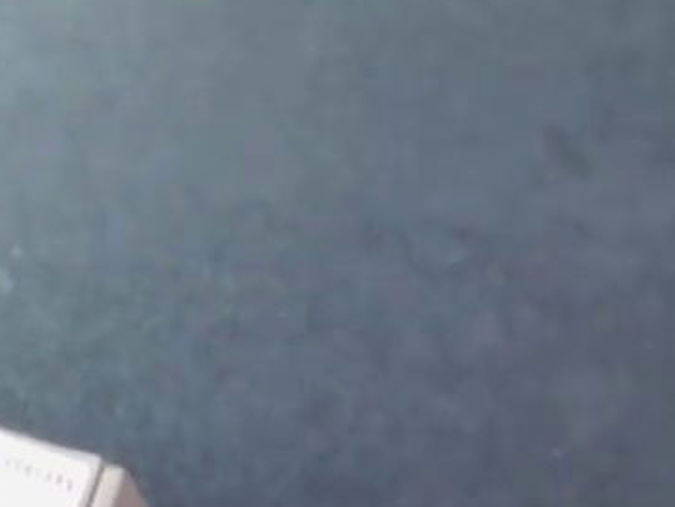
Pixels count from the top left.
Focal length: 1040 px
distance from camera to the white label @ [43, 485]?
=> 29.5 cm
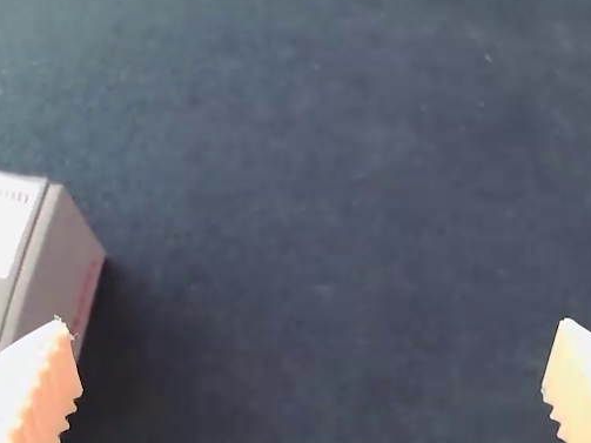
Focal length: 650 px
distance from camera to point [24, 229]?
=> 25.7 cm
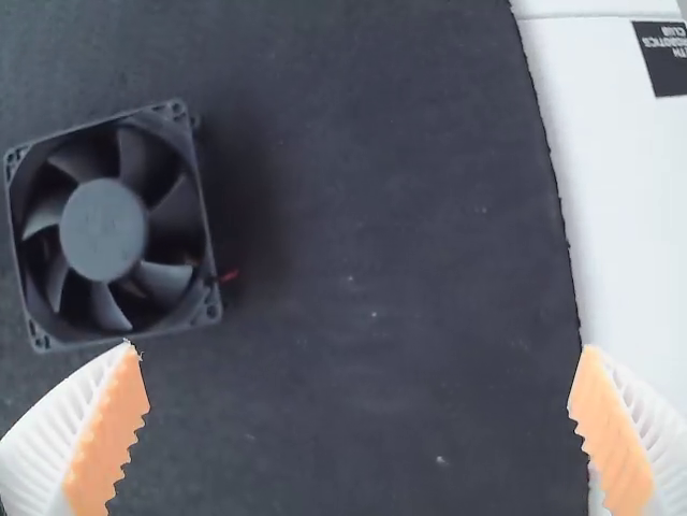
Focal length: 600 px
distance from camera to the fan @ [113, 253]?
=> 22.6 cm
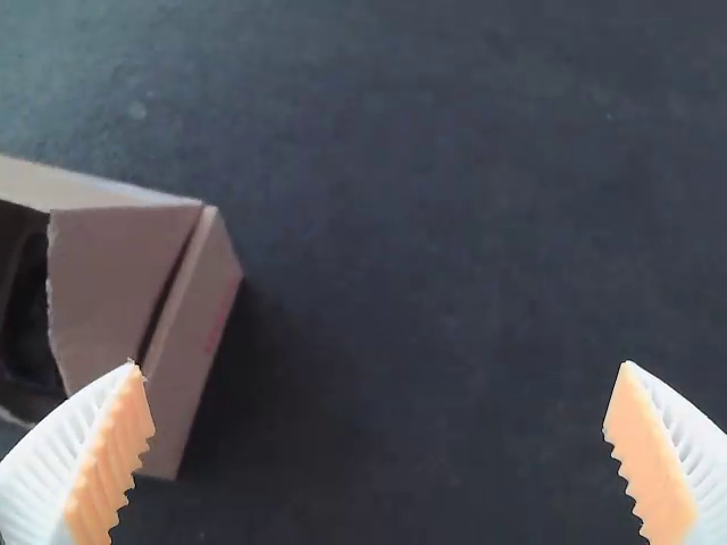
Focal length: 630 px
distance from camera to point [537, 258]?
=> 37.1 cm
